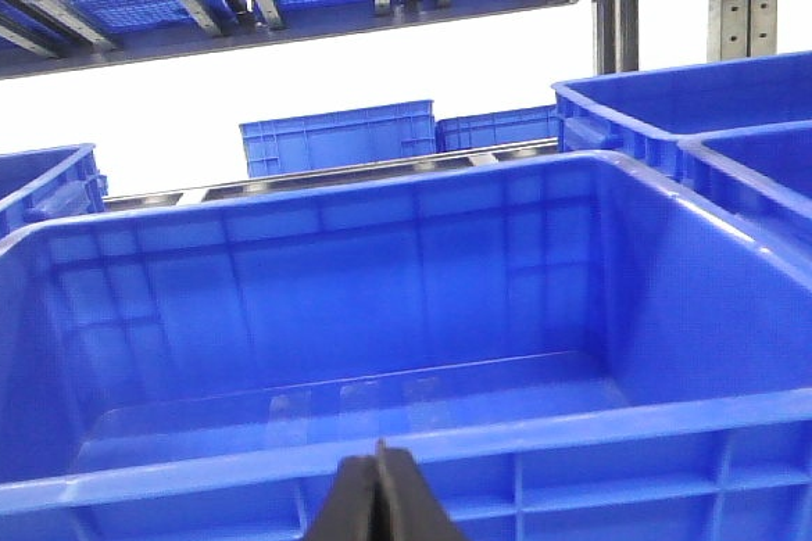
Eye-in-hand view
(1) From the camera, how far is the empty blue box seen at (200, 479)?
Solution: 209mm.
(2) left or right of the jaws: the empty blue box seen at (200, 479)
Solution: Left.
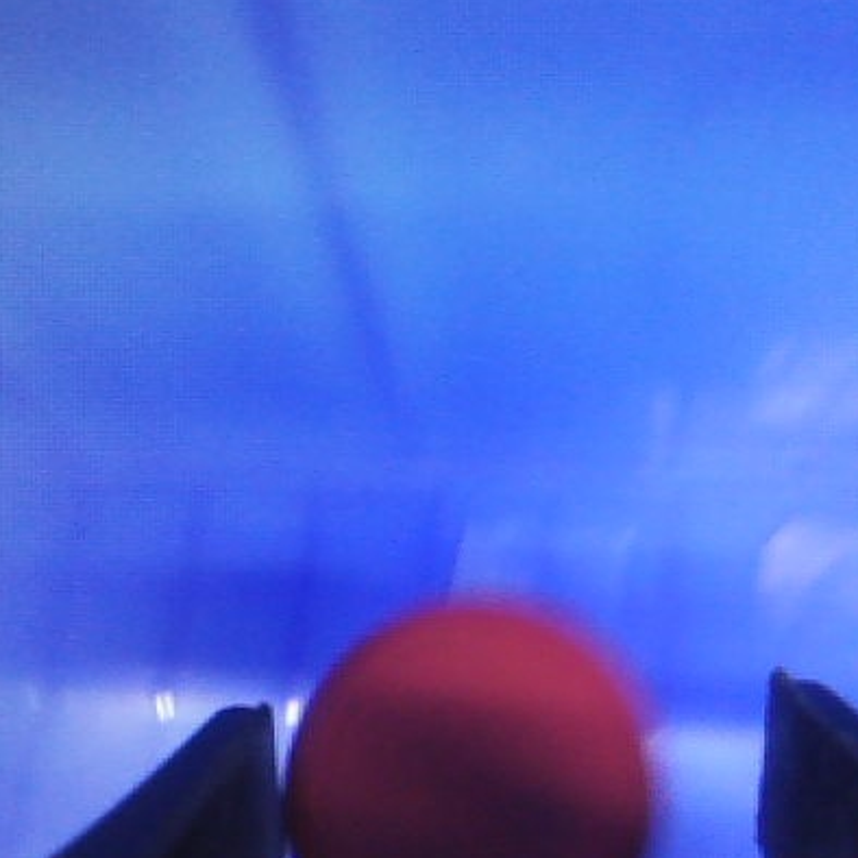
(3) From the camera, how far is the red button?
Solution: 109mm.
